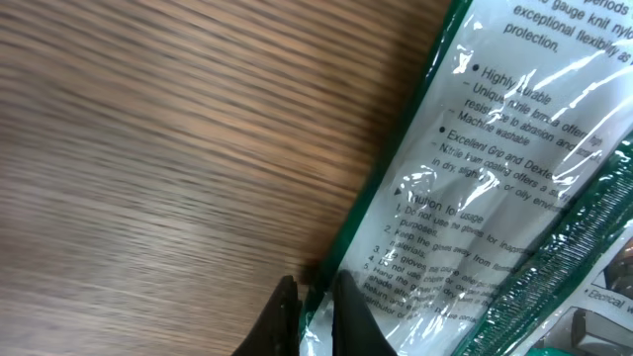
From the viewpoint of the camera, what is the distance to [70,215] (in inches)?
3.80

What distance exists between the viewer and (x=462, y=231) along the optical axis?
93 mm

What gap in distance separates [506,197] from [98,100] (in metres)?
0.115

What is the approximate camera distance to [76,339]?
0.115 meters

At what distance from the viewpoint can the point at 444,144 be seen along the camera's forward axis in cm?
8.5

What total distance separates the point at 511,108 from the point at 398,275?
2.21 inches

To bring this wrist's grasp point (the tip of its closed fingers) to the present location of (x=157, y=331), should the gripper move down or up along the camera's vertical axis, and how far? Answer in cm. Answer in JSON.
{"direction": "down", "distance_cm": 2.1}

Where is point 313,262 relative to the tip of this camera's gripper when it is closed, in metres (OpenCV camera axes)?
(0.000, -0.007, 0.009)

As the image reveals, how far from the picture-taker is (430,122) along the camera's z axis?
0.277ft

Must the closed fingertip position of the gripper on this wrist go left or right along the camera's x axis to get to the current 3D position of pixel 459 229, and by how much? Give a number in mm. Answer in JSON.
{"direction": "right", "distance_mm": 42}

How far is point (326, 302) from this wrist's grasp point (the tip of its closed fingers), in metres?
0.011

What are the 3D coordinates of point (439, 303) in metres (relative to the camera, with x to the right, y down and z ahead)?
(0.038, 0.039, 0.101)

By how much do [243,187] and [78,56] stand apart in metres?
0.053

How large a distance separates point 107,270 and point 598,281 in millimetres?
156

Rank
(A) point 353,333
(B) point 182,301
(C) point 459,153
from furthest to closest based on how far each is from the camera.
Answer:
(B) point 182,301 > (C) point 459,153 > (A) point 353,333

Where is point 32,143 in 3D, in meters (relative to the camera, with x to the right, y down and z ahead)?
(-0.080, -0.010, 0.089)

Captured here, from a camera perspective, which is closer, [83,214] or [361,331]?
[361,331]

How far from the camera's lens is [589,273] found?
97 mm

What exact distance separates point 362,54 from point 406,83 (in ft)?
0.045

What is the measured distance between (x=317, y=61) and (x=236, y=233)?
56 mm

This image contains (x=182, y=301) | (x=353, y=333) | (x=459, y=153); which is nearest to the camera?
(x=353, y=333)

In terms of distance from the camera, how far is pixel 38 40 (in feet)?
0.260

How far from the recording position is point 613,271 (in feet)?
0.317

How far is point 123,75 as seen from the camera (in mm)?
83

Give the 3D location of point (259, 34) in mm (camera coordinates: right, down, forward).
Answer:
(-14, -36, 80)

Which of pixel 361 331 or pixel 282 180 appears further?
pixel 282 180

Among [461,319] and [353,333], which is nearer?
[353,333]
